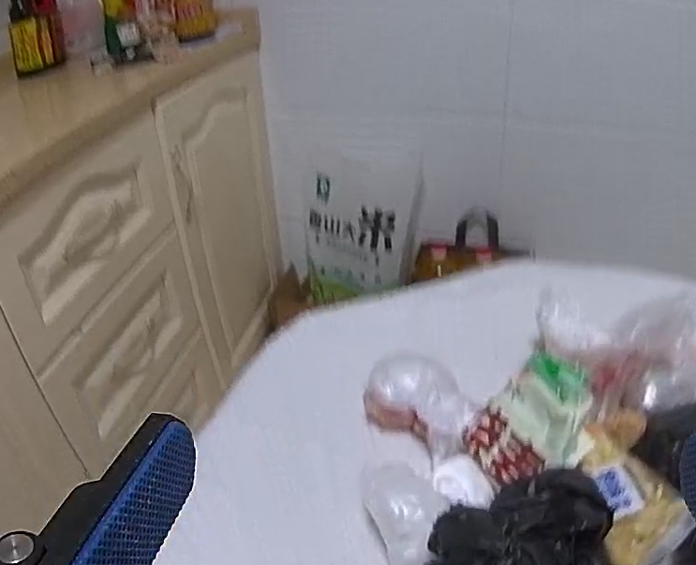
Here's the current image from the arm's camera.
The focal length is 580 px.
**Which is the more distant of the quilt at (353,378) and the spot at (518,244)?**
not in frame

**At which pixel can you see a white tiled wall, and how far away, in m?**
(621,25), 0.826 m

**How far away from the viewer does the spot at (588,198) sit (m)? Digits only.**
1.019

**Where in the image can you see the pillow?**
no pillow in view

